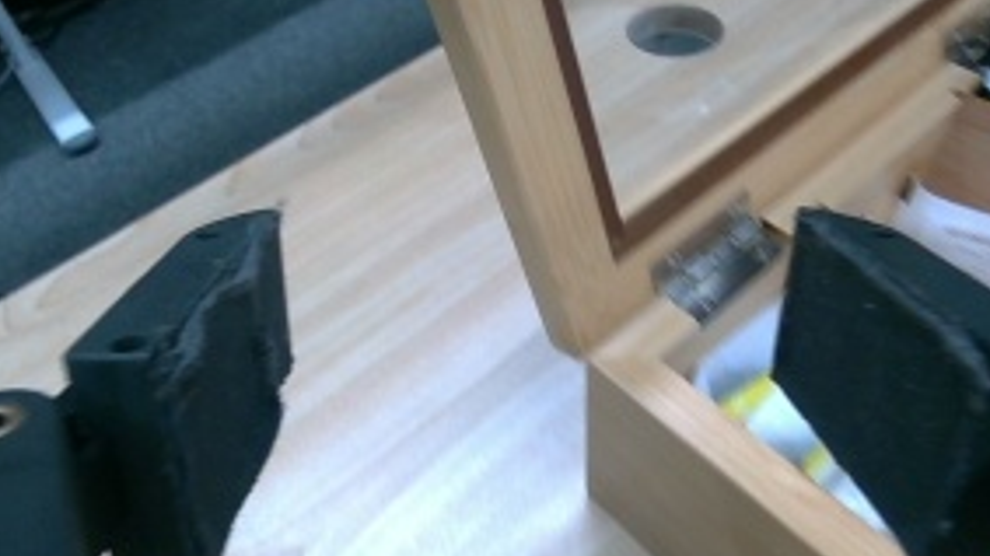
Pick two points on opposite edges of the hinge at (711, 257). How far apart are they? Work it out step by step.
Actual size ≈ 1.8 cm
Edges: (693, 235), (737, 289)
Apparent size = √((737 - 693)² + (289 - 235)²) = 70 px
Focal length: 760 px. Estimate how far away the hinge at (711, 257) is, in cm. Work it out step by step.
Depth = focal length · actual size / apparent size = 760 · 1.8 / 70 = 19.5 cm
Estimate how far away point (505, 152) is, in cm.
15.7
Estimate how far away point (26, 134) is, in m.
1.542
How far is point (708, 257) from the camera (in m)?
0.198
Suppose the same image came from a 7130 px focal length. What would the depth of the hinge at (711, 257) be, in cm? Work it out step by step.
Depth = focal length · actual size / apparent size = 7130 · 1.8 / 70 = 183.3 cm
